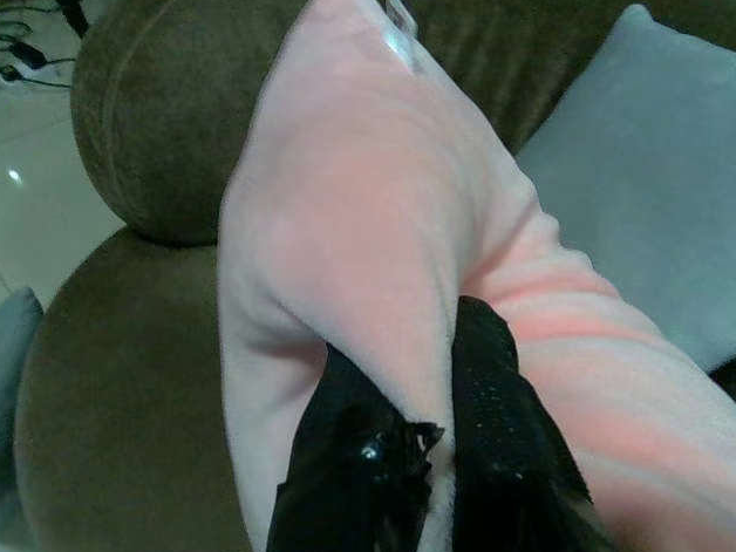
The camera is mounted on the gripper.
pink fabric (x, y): (348, 209)
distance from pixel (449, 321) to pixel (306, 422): 24 millimetres
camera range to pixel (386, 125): 113 millimetres
